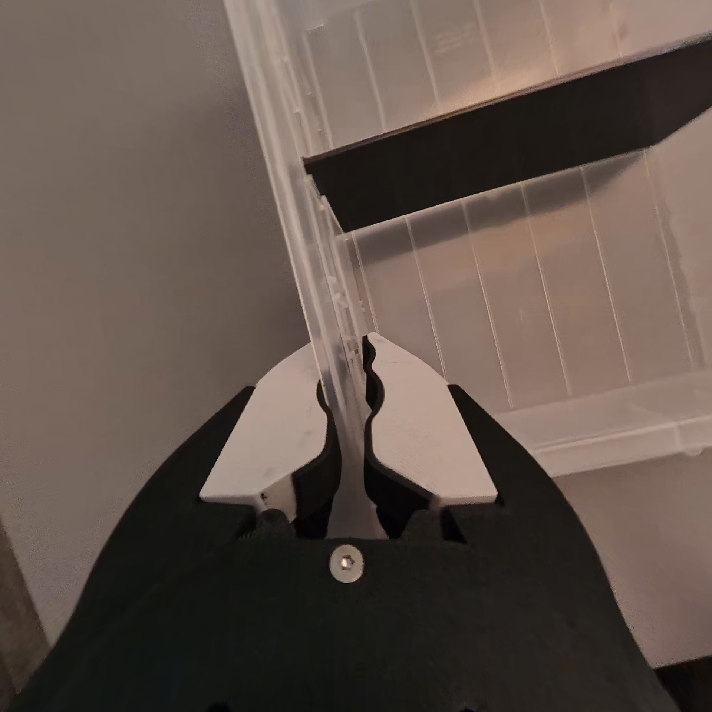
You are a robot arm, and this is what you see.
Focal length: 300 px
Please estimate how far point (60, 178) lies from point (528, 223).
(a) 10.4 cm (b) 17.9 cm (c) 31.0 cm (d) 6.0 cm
c
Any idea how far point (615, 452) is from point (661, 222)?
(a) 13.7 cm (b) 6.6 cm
a
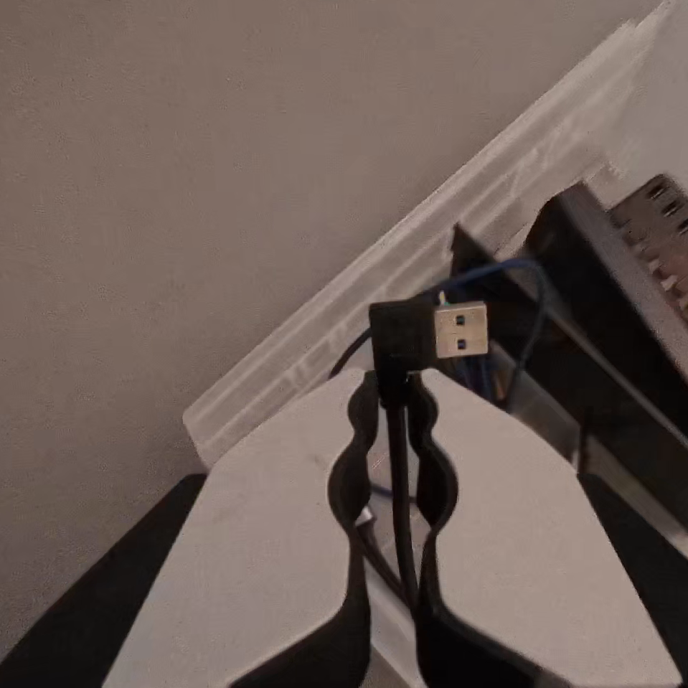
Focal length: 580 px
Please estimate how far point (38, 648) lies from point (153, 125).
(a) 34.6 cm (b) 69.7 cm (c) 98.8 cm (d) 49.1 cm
a
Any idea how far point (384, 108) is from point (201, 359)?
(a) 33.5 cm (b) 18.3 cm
b
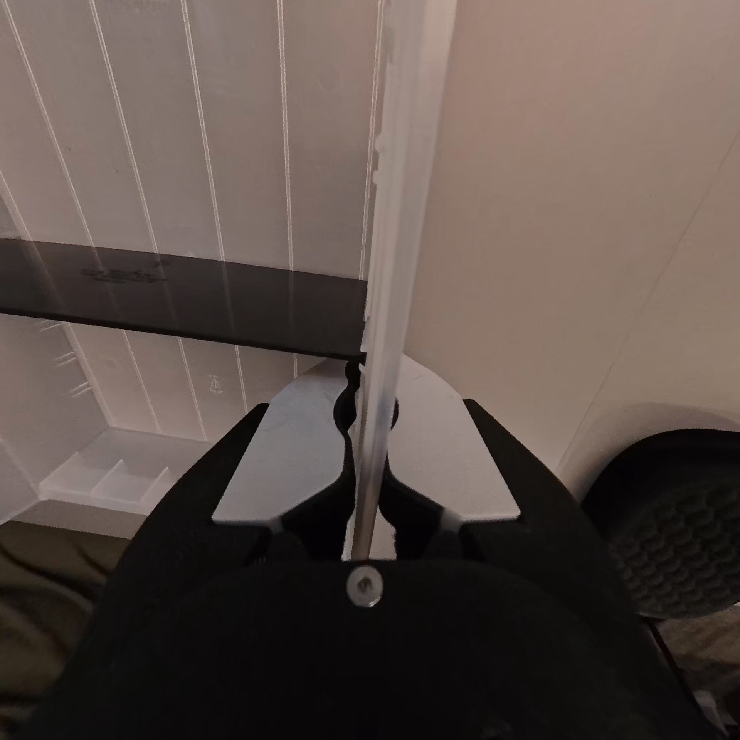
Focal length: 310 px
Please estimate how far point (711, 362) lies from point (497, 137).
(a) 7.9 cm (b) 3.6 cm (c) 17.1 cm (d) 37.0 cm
c
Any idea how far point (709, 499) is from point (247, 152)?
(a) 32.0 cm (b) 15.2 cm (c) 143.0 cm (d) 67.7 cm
a
